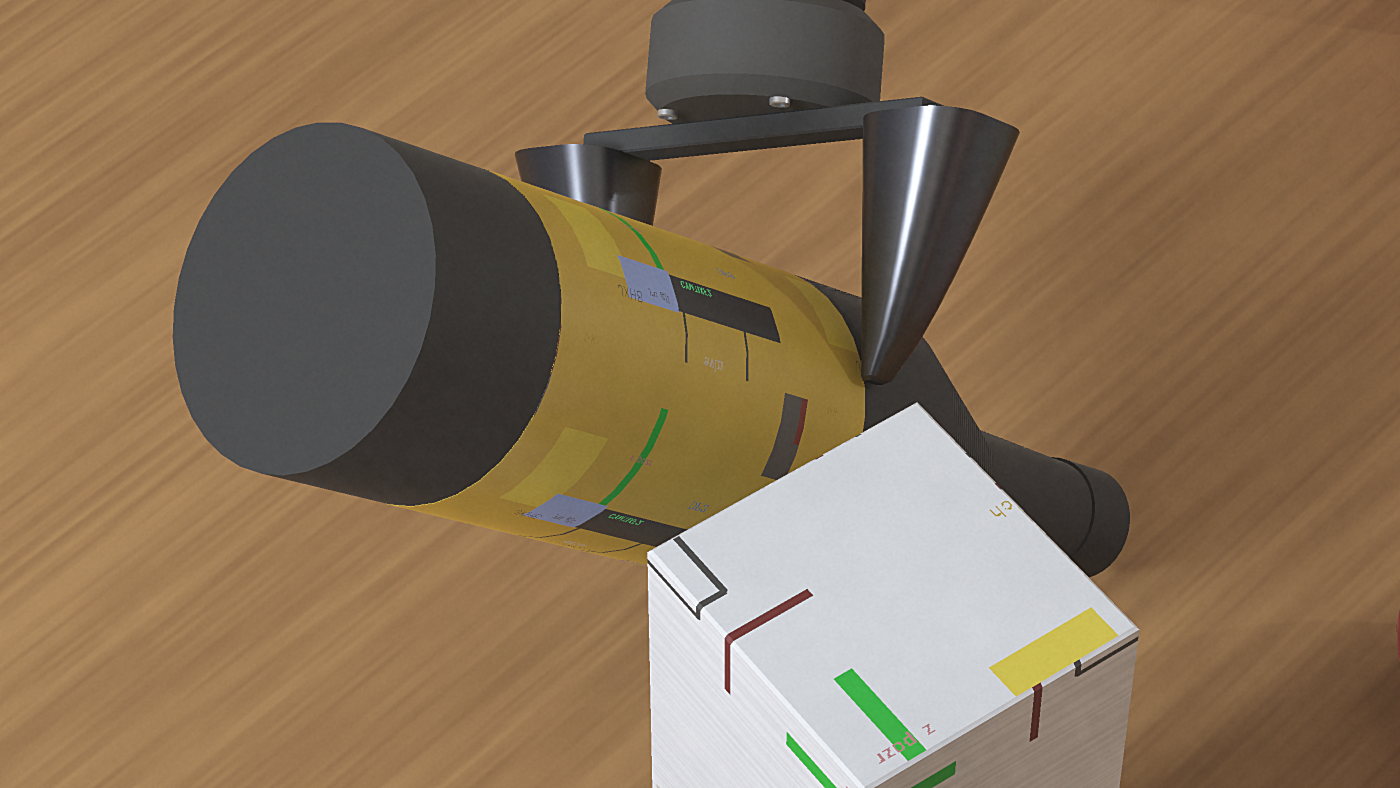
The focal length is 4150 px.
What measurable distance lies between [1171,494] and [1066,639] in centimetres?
28.4

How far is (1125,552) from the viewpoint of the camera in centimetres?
112.6

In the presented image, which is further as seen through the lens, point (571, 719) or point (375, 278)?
point (571, 719)

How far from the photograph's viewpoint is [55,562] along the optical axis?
1.125 m

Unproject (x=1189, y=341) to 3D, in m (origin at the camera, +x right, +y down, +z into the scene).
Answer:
(0.139, -0.015, 1.175)

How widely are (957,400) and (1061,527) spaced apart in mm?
78

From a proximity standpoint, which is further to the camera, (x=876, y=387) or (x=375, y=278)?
(x=876, y=387)

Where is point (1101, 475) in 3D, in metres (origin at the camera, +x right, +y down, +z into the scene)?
(0.106, 0.022, 1.095)

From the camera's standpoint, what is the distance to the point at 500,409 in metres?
0.874

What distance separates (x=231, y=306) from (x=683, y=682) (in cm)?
12.6

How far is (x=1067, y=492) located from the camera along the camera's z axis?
107.4 cm

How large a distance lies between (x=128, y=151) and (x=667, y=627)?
1.290 feet

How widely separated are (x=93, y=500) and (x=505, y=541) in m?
0.114

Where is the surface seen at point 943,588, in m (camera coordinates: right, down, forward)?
(0.051, 0.041, 0.870)

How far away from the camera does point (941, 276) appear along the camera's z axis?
3.155 feet

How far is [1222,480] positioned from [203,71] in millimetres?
333

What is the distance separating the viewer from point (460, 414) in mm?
867

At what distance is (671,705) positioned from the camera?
90.7 cm

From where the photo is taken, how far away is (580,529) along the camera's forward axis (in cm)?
92.6

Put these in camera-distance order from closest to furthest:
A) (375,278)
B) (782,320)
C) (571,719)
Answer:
1. (375,278)
2. (782,320)
3. (571,719)

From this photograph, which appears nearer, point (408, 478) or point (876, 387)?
point (408, 478)

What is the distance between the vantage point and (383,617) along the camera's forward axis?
1112 mm

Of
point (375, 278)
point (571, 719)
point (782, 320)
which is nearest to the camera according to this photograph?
point (375, 278)
